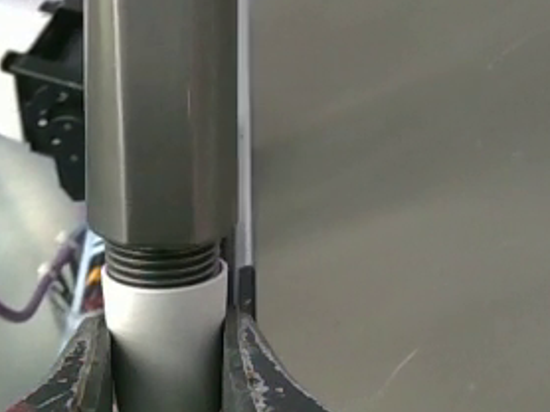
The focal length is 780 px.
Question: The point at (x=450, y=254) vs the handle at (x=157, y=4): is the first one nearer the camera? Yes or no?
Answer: No

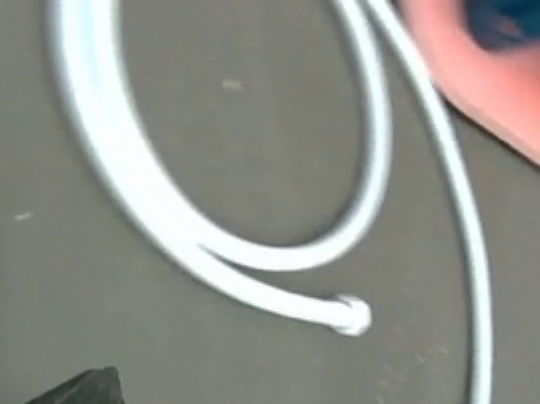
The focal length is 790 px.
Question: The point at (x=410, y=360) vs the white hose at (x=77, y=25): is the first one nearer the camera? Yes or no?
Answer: No

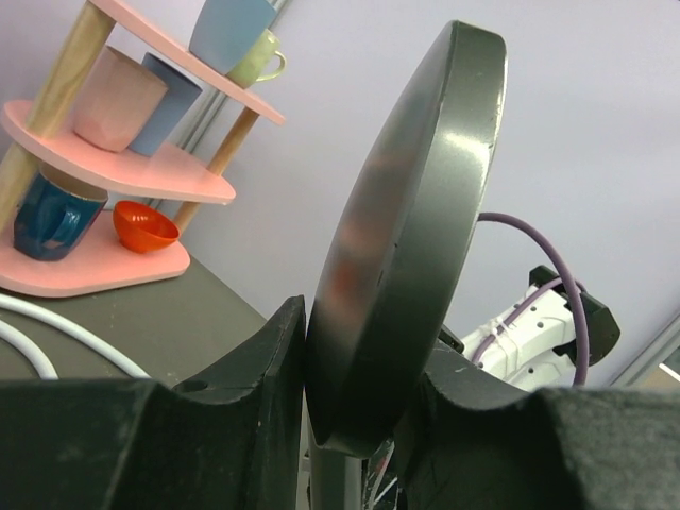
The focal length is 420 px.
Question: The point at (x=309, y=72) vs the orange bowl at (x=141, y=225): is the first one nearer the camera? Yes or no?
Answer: No

